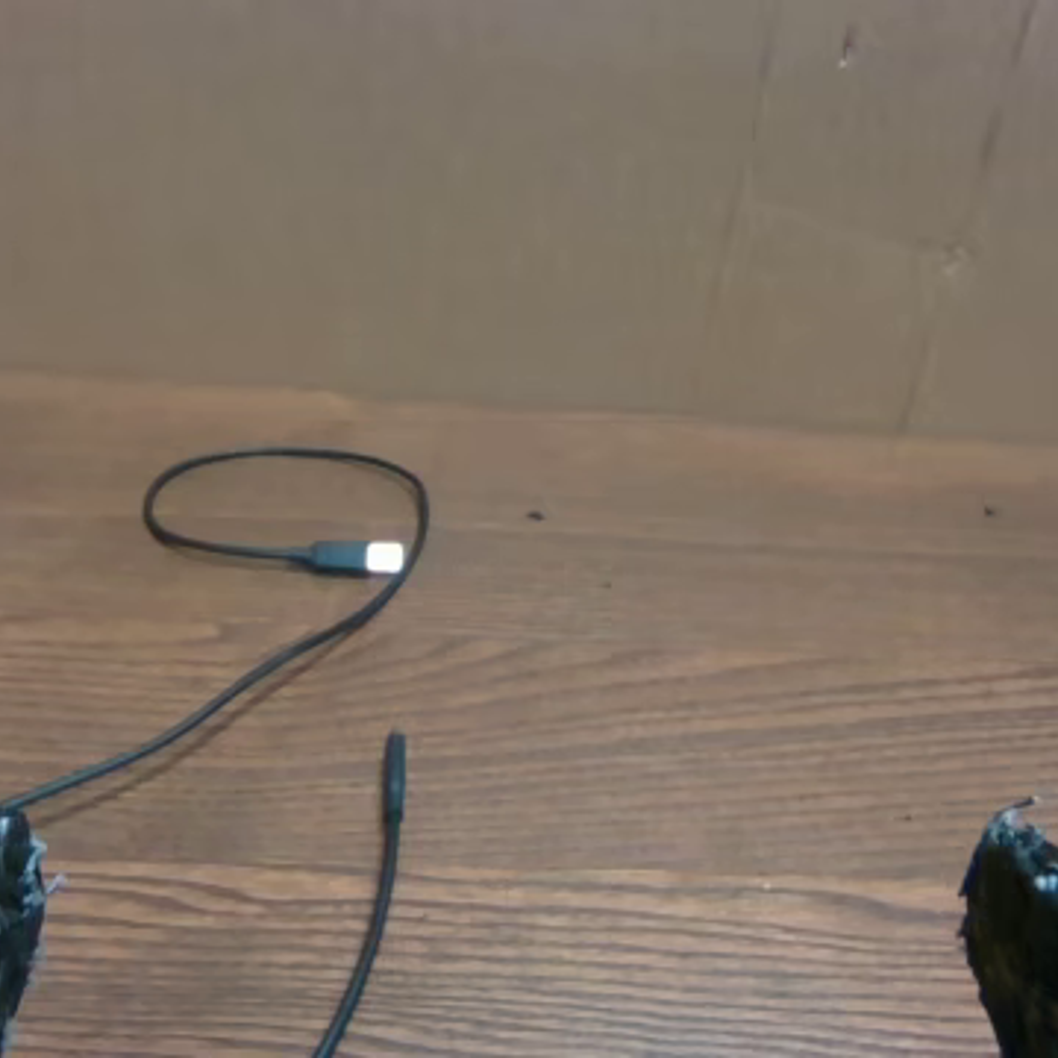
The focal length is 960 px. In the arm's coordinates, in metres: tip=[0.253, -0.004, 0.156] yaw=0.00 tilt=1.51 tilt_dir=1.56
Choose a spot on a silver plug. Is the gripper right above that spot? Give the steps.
Silver plug: pixel (360, 559)
Going straight down, the gripper lands: below the image
Gap right in the image ≈ -0.056 m
Gap up in the image ≈ 0.305 m
Image right, in the arm's axes = (cos(yaw), sin(yaw)) = (cos(0.00), sin(0.00)) = (1.000, 0.000)
Image up, in the arm's axes = (-sin(yaw), cos(yaw)) = (0.000, 1.000)
Move = gap right · image right + gap up · image up = -0.056 · (1.000, 0.000) + 0.305 · (0.000, 1.000) = (-0.056, 0.305) m
New position = tip + move = (0.253, -0.004) + (-0.056, 0.305) = (0.197, 0.301) m
Distance to move = √((-0.056)² + 0.305²) = 0.310 m
Lined up (within 0.02 m)? 0.310 ≥ 0.02, so no
